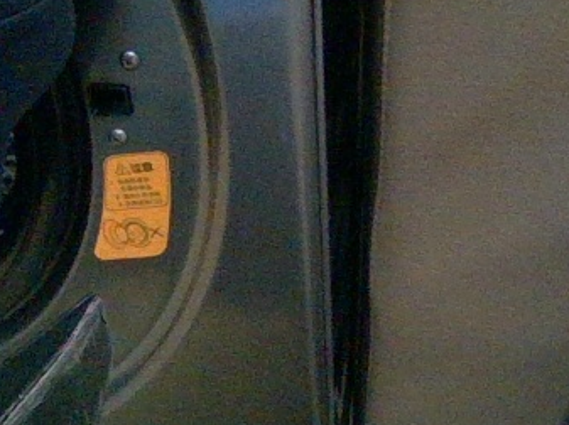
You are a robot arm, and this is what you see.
How big is the sideways gap from the hand to the yellow sticker at (134, 204), and which way? In centimetres, please. Format: JSON Positive means left.
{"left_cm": 9.5}
Along the gripper's axis, how far is the yellow sticker at (134, 204) ahead of the jaws? In centimetres, please. Format: JSON
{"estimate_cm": 18.8}
